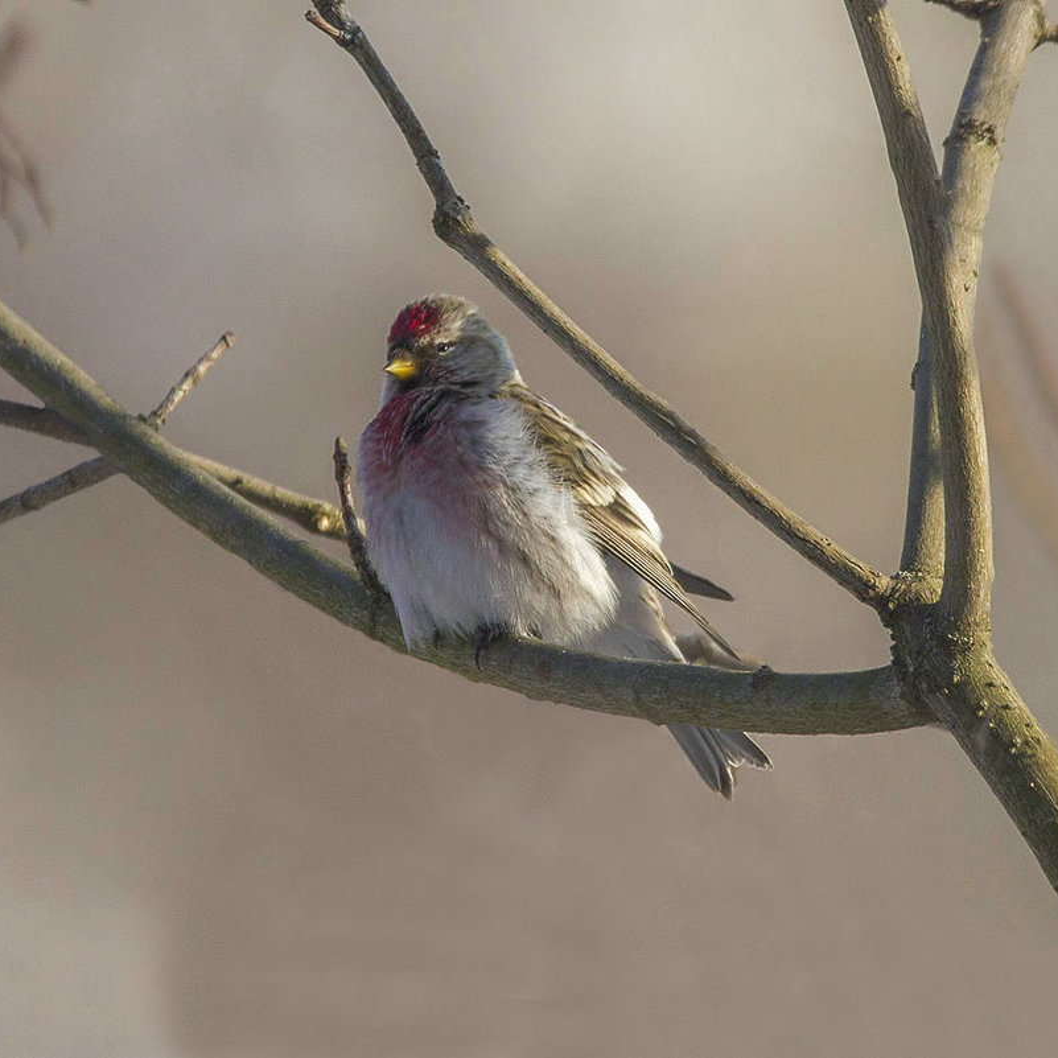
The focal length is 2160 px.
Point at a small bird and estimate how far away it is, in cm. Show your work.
Position in the image: (517, 518)
Endpoints: (385, 366), (756, 765)
Apparent size = √((756 - 385)² + (765 - 366)²) = 545 px
Physical size ≈ 11.0 cm
Distance = focal length · physical size / apparent size = 2160 · 11.0 / 545 = 43.6 cm
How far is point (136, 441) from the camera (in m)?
0.377
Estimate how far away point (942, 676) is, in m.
0.304
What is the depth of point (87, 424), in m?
0.378
